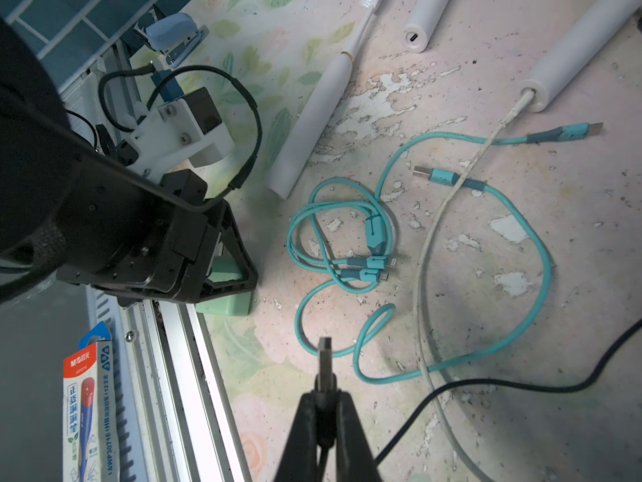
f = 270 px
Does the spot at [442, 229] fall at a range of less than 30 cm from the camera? yes
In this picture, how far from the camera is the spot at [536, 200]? 18.4 cm
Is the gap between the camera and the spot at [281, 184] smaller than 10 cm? no
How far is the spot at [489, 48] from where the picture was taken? 22.7 cm
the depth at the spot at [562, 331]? 16.1 cm
